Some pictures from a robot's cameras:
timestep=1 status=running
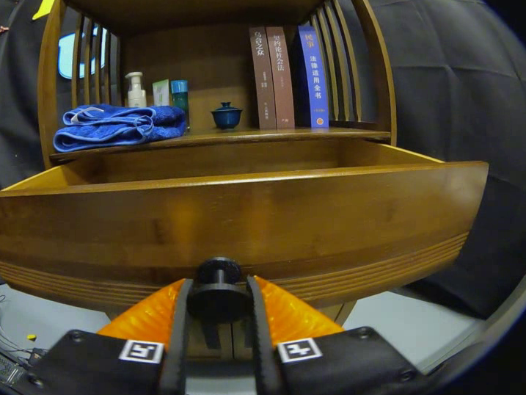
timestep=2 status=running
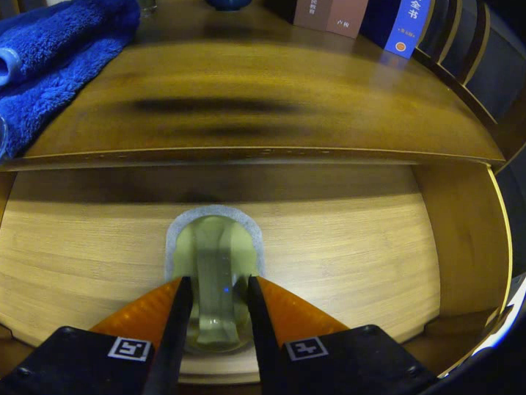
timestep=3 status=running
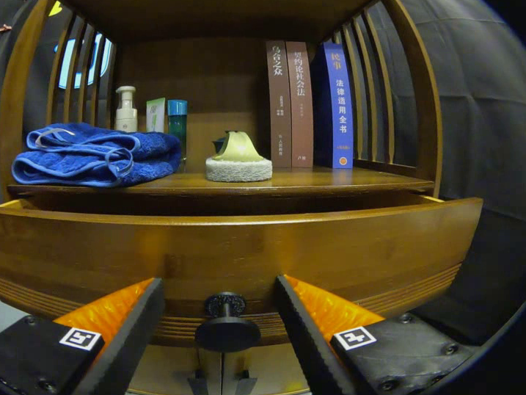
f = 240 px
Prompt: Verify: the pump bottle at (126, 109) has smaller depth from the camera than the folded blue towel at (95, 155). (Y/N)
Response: N

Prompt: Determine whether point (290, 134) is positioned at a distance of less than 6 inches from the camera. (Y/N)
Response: N

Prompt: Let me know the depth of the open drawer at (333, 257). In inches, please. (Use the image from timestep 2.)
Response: 7.5 inches

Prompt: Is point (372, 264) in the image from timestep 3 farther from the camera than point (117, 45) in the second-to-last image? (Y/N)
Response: Y

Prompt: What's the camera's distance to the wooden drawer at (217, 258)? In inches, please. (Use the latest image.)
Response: 5.6 inches

